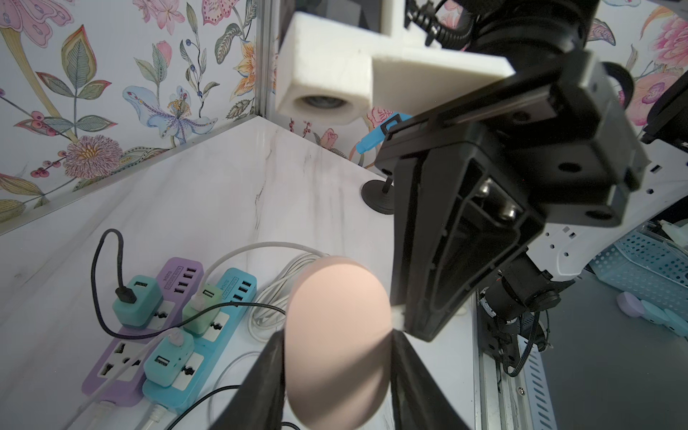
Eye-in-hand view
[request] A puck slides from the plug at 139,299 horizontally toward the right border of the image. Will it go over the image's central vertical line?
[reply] yes
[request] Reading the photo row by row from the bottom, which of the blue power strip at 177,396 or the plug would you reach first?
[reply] the blue power strip
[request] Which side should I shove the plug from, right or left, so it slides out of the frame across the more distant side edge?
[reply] left
